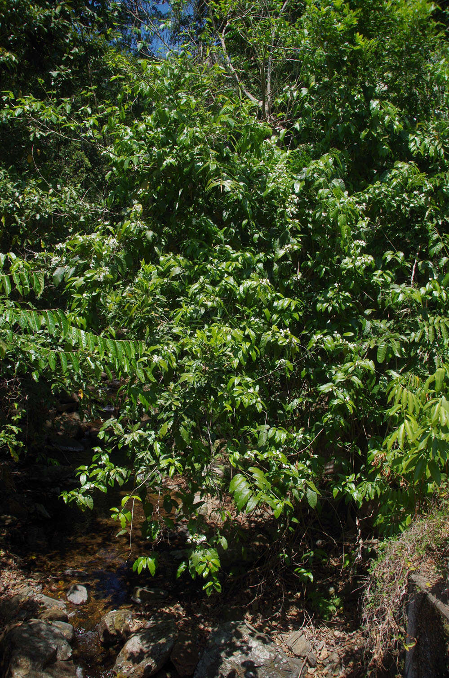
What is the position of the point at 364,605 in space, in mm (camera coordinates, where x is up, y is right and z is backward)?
(-1703, 893, -2939)

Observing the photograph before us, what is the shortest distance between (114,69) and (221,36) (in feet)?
4.51

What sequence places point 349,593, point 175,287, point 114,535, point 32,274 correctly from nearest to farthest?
point 32,274
point 175,287
point 349,593
point 114,535

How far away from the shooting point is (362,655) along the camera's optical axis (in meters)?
3.04

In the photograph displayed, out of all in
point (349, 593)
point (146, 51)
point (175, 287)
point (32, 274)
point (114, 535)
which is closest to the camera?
point (32, 274)

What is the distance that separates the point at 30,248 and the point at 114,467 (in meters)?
3.81

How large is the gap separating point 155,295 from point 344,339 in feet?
4.05

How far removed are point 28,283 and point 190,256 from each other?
1.34 metres

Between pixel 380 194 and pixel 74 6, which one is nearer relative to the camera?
pixel 380 194

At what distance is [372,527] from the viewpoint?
365 centimetres

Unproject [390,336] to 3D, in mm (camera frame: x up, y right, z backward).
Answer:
(18, 1034, -2869)

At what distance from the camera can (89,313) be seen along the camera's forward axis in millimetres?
2785

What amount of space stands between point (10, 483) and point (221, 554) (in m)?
2.44

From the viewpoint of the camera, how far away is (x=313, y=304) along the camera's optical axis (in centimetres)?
330

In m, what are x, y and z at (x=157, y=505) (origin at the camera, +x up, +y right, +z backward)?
(-0.97, -0.39, -2.69)

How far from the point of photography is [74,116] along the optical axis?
199 inches

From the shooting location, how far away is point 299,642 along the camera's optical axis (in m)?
3.49

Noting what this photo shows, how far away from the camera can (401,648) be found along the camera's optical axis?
8.79ft

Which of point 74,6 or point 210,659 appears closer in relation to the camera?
point 210,659

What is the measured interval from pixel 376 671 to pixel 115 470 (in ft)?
6.49

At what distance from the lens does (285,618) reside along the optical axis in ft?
12.3

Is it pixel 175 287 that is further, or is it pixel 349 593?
pixel 349 593

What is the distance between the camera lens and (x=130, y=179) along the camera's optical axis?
3520 mm
